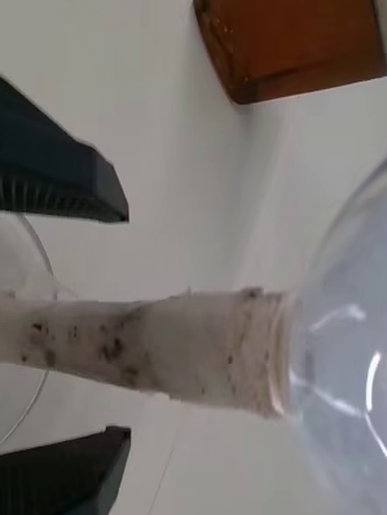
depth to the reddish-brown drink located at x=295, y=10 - 0.203 m
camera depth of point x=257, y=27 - 0.210 m
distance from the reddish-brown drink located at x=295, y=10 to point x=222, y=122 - 0.055 m
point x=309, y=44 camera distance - 0.209 m
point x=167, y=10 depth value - 0.203 m
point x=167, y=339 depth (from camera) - 0.075 m
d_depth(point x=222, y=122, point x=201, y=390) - 0.164 m
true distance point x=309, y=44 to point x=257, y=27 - 0.022 m
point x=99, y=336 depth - 0.080 m
